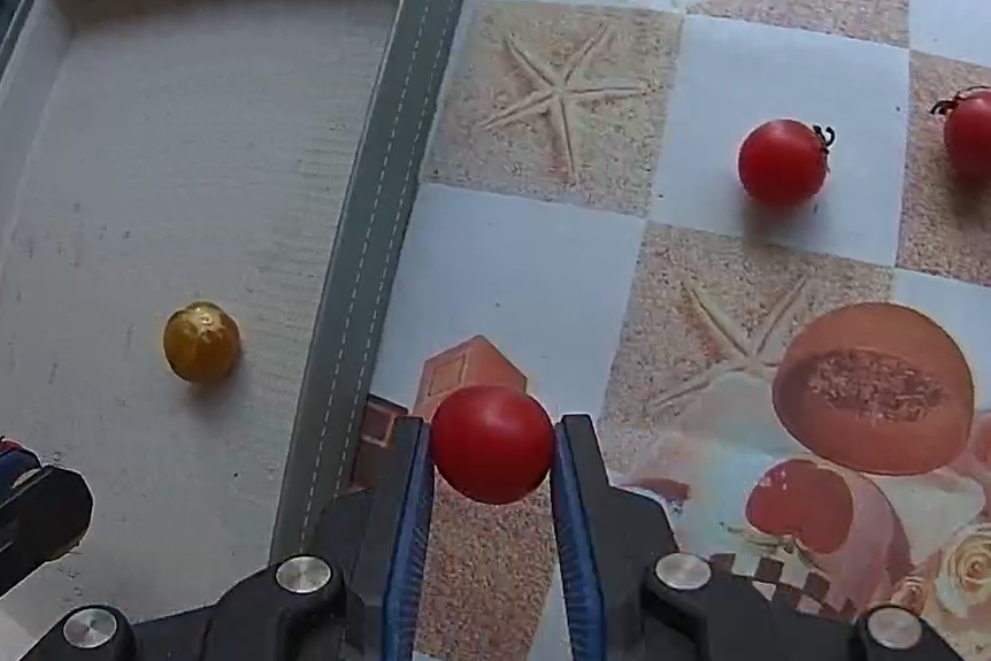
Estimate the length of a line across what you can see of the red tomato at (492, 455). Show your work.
Physical size ~ 2.0 cm
Edge pixels: (492, 385), (492, 504)
Apparent size = 504 - 385 = 119 px
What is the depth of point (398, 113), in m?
0.183
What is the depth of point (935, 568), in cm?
13.4
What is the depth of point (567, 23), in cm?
20.1
